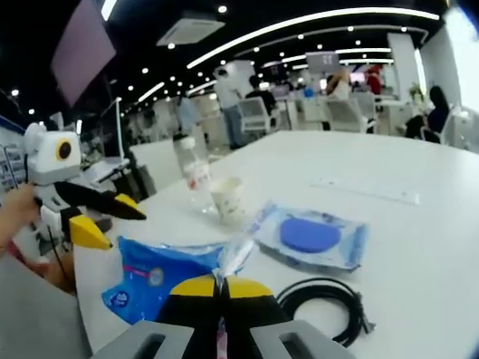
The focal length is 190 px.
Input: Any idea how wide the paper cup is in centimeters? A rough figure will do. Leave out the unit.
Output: 5
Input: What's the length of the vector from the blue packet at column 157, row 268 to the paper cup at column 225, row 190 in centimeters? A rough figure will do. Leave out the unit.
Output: 25
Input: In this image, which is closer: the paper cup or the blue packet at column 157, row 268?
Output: blue packet
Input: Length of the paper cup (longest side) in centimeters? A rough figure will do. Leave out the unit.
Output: 9
